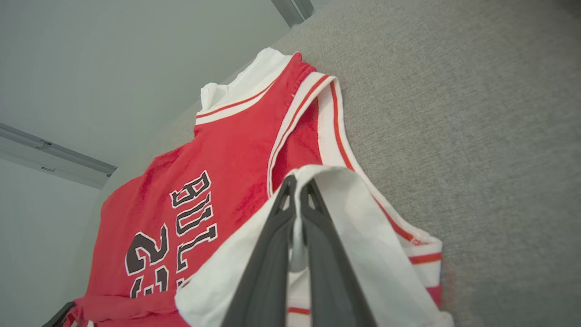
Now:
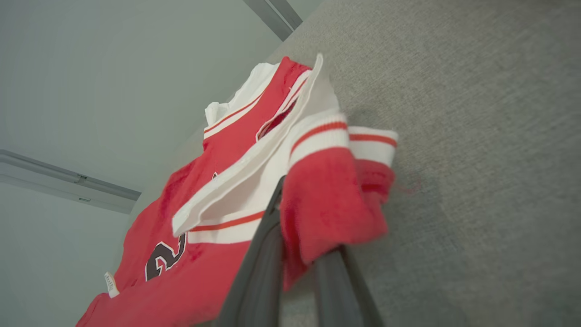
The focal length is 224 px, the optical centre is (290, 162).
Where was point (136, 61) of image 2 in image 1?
[117, 21]
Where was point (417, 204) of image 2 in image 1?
[466, 281]
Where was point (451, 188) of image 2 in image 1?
[509, 271]
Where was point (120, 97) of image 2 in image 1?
[95, 60]
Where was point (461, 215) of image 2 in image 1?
[517, 305]
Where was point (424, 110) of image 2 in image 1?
[481, 166]
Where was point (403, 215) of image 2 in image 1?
[447, 290]
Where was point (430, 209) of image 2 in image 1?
[480, 290]
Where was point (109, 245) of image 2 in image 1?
[75, 220]
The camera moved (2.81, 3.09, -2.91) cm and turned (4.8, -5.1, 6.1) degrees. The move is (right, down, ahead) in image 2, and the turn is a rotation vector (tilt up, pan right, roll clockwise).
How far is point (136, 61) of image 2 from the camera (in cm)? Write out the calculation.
Same point in image 1: (117, 21)
Lens distortion: too large to triangulate
Depth ~ 61.0 cm
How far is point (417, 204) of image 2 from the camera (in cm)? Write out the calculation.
Same point in image 1: (466, 281)
Lens distortion: too large to triangulate
Depth ~ 11.6 cm
